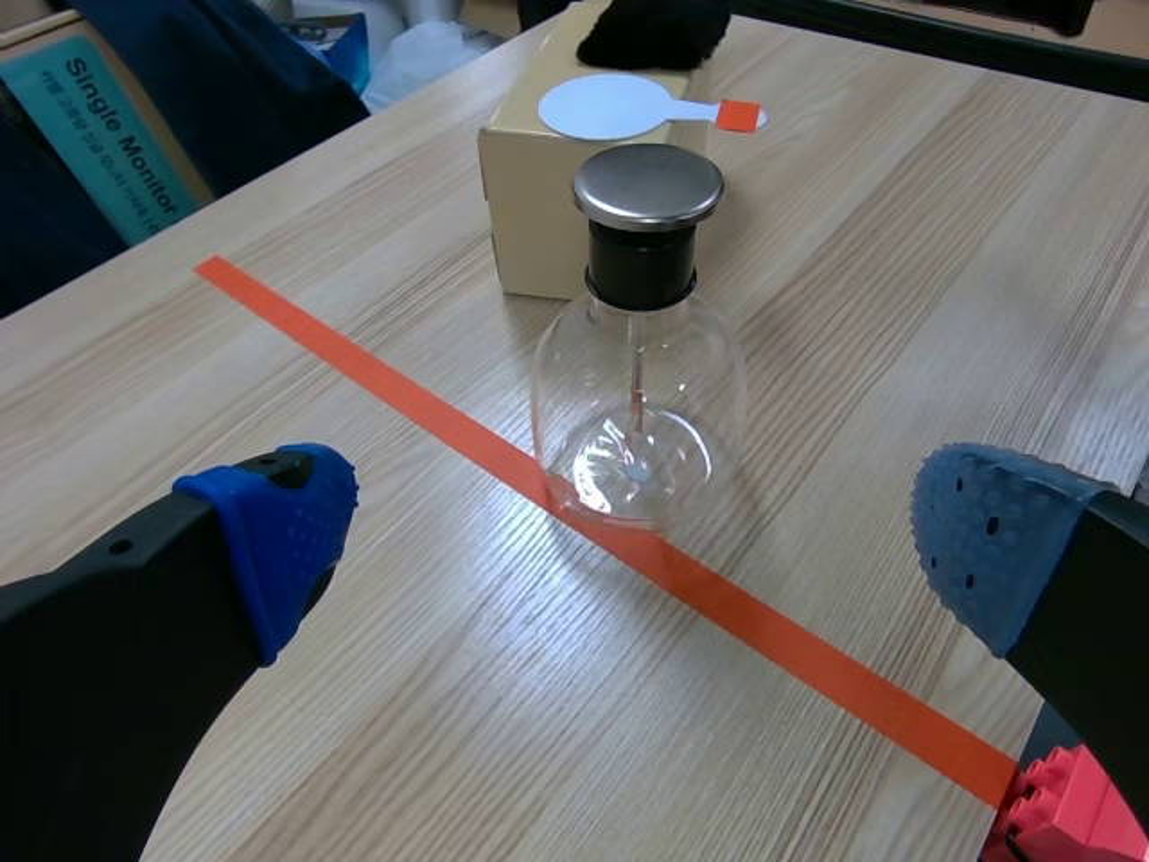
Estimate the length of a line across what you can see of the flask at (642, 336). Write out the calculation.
Physical size ≈ 7.4 cm
Opposite edges: (543, 336), (731, 336)
Apparent size = 731 − 543 = 188 px
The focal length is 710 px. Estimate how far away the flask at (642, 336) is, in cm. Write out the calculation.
Distance from the camera = focal length × physical size / apparent size = 710 × 7.4 / 188 = 27.9 cm
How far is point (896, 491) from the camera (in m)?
0.32
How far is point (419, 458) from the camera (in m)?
0.35
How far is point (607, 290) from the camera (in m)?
0.24
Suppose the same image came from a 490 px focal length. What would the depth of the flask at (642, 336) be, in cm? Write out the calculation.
Distance from the camera = focal length × physical size / apparent size = 490 × 7.4 / 188 = 19.3 cm
